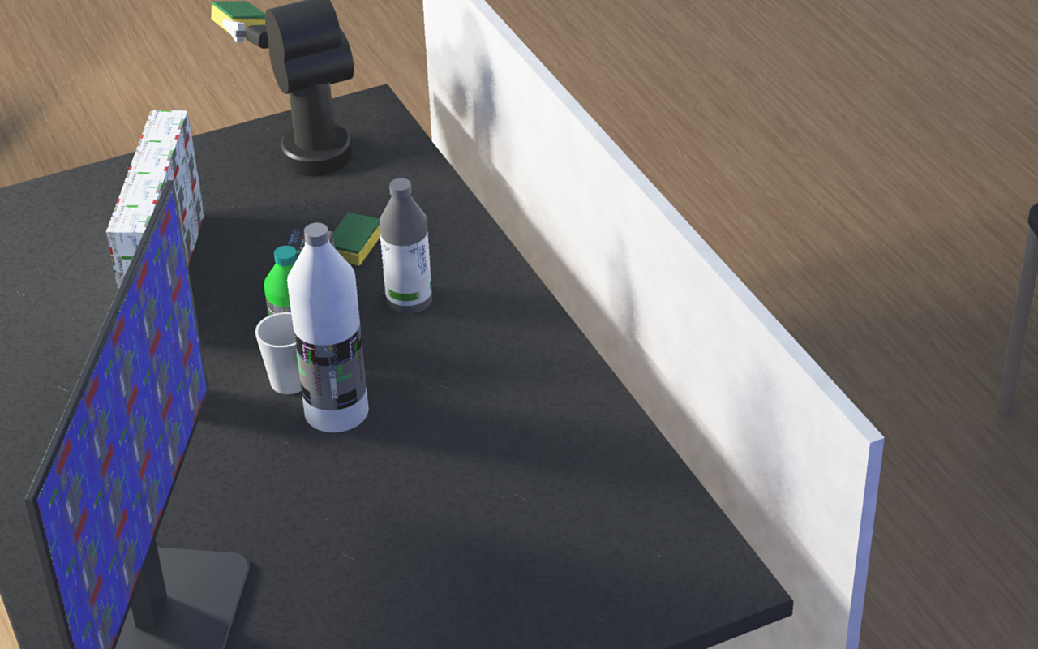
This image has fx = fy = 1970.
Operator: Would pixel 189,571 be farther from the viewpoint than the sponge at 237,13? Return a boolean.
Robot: False
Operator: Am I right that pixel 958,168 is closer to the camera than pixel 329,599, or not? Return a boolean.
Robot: False
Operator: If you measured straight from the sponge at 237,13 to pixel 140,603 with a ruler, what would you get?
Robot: 130 centimeters
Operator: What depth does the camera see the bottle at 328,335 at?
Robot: 257 centimeters
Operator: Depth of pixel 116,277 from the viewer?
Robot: 277 centimeters
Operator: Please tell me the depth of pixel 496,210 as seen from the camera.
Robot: 327 centimeters
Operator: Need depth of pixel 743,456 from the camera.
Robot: 263 centimeters
